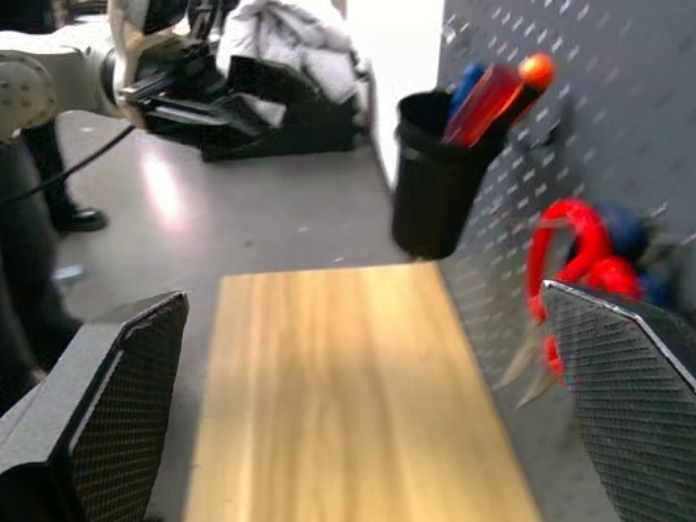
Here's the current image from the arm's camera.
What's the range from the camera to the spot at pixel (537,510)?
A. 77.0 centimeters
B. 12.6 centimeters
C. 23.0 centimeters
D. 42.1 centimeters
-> D.
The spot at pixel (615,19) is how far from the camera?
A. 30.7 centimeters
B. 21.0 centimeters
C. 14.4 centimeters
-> A.
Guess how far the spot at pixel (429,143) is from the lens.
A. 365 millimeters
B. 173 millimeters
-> A.
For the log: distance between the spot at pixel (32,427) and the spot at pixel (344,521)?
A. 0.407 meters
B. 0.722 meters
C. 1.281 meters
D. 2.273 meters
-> A.
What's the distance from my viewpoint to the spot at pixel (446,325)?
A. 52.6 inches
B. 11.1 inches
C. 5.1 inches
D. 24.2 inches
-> D.
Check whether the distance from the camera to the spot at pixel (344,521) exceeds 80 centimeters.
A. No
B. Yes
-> A.
